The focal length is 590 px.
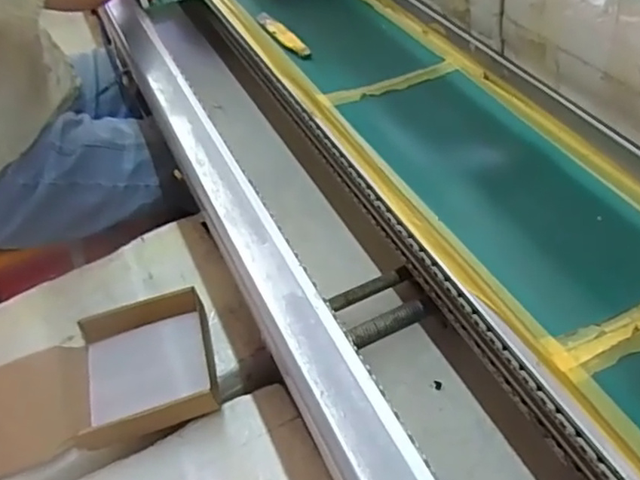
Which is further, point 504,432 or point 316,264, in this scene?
point 316,264

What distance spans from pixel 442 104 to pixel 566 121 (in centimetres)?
13.0

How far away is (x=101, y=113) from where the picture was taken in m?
1.123

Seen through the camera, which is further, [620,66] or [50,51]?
[50,51]

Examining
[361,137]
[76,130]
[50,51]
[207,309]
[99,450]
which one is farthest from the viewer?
[50,51]

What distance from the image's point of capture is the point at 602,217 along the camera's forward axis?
48.4 centimetres

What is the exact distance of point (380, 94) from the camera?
25.75 inches

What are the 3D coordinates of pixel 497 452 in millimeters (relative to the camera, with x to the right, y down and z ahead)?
(143, 172, 465)

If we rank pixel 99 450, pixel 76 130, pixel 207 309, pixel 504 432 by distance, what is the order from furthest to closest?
pixel 76 130 > pixel 207 309 > pixel 99 450 > pixel 504 432

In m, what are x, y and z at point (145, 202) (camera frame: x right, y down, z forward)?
(-0.276, -0.060, 0.969)

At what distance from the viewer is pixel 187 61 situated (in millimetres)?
1055

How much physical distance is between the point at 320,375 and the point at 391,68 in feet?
1.383

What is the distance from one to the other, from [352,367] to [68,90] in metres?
0.818

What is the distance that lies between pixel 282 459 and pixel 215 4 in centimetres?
64.2

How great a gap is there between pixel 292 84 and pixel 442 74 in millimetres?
172

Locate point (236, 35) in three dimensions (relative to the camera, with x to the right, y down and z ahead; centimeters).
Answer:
(-11.4, -28.3, 83.5)

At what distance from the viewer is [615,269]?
44.9cm

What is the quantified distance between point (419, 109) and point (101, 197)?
552mm

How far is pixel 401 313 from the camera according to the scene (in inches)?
20.99

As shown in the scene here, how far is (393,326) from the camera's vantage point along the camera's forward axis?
0.529m

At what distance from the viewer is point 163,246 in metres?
0.871

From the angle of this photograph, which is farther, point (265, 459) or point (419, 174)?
point (265, 459)

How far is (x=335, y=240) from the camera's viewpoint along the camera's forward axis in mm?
678
